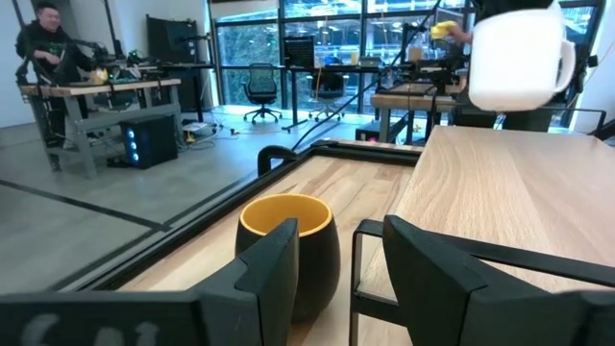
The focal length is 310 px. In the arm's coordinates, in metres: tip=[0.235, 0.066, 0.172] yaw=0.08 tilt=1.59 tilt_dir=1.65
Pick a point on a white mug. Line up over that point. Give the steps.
White mug: at (514, 55)
Going straight down, the gripper lands at: (334, 338)
Gap right in the image ≈ 0.199 m
Gap up in the image ≈ 0.248 m
Image right, in the arm's axes = (cos(yaw), sin(yaw)) = (cos(0.08), sin(0.08)) = (0.997, 0.080)
Image up, in the arm's axes = (-sin(yaw), cos(yaw)) = (-0.080, 0.997)
Move = gap right × image right + gap up × image up = 0.199 × (0.997, 0.080) + 0.248 × (-0.080, 0.997) = (0.179, 0.263) m
Target = tip + move = (0.235, 0.066) + (0.179, 0.263) = (0.414, 0.329) m
Distance to move = √(0.179² + 0.263²) = 0.318 m
Lined up already (within 0.02 m)? 0.318 ≥ 0.02, so no
